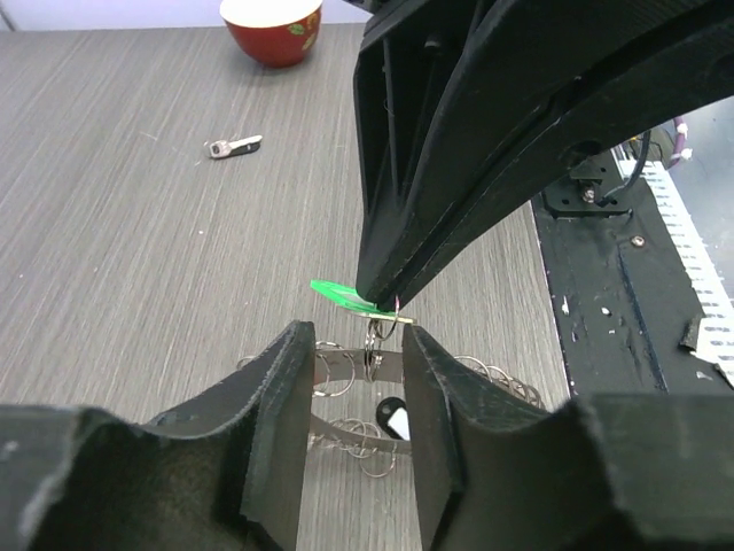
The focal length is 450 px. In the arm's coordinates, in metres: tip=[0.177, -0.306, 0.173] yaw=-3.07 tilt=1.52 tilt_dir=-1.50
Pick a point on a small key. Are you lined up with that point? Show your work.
Small key: pixel (220, 149)
Going straight down, the gripper lands at: (362, 356)
Offset right in the picture: about -0.154 m
Offset up in the picture: about 0.299 m
Picture right, in the arm's axes = (cos(yaw), sin(yaw)) = (cos(-3.07), sin(-3.07)) = (-0.997, -0.072)
Picture up, in the arm's axes = (-sin(yaw), cos(yaw)) = (0.072, -0.997)
Move = offset right * picture right + offset up * picture up = -0.154 * (-0.997, -0.072) + 0.299 * (0.072, -0.997) = (0.175, -0.287) m
New position = tip + move = (0.177, -0.306) + (0.175, -0.287) = (0.352, -0.593) m
Distance to move = sqrt(0.175^2 + (-0.287)^2) = 0.336 m
Lined up (within 0.02 m)? 0.336 >= 0.02, so no
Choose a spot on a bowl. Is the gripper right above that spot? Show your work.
Bowl: pixel (276, 31)
Going straight down, the gripper lands at: (362, 356)
Offset right in the picture: about -0.099 m
Offset up in the picture: about 0.424 m
Picture right, in the arm's axes = (cos(yaw), sin(yaw)) = (cos(-3.07), sin(-3.07)) = (-0.997, -0.072)
Picture up, in the arm's axes = (-sin(yaw), cos(yaw)) = (0.072, -0.997)
Move = offset right * picture right + offset up * picture up = -0.099 * (-0.997, -0.072) + 0.424 * (0.072, -0.997) = (0.129, -0.416) m
New position = tip + move = (0.177, -0.306) + (0.129, -0.416) = (0.306, -0.722) m
Distance to move = sqrt(0.129^2 + (-0.416)^2) = 0.436 m
Lined up (within 0.02 m)? 0.436 >= 0.02, so no
